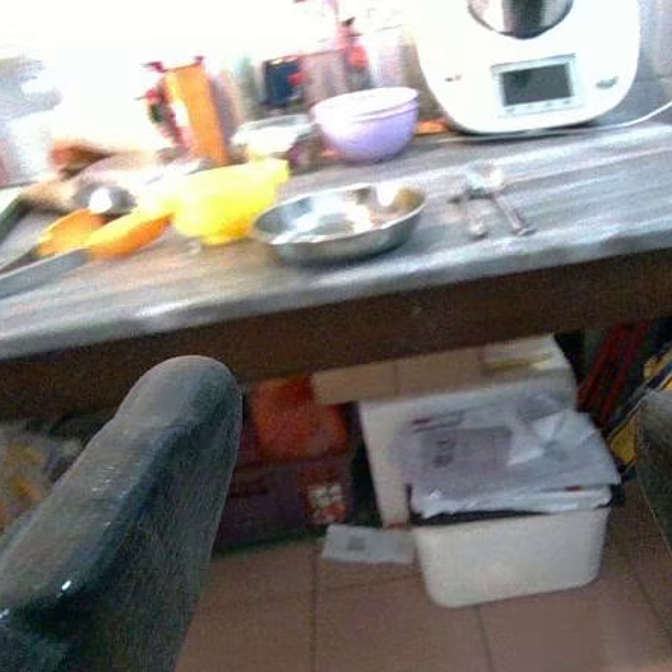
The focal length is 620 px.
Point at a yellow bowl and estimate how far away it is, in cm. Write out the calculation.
Location: (217, 204)
Endpoints: (173, 215), (276, 195)
Size in pixels = sqrt((276 - 173)^2 + (215 - 195)^2) = 105 px
Actual size: about 10.1 cm
Distance = focal length * actual size / size in pixels = 620 * 10.1 / 105 = 59.6 cm
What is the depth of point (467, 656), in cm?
98.7
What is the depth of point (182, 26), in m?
0.996
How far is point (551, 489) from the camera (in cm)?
91.6
